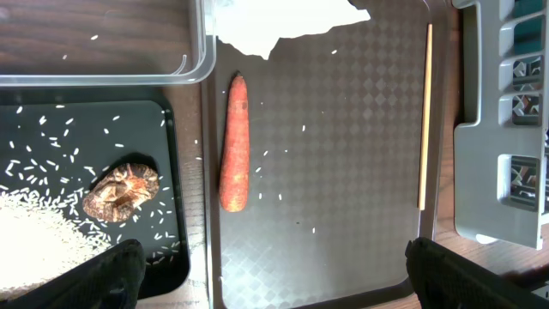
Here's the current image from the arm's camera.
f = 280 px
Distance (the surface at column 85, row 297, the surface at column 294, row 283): 302 mm
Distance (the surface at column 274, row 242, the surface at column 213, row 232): 72 mm
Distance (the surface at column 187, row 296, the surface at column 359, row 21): 362 mm
